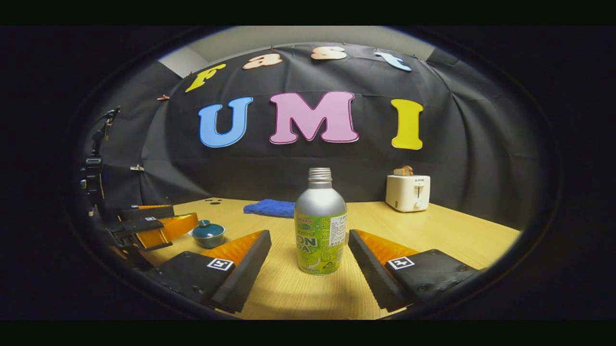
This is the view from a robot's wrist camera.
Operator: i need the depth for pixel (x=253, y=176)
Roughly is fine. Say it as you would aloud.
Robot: sixty-seven centimetres
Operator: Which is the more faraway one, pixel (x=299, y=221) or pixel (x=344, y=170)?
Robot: pixel (x=344, y=170)
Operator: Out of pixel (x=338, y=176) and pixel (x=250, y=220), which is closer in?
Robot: pixel (x=250, y=220)
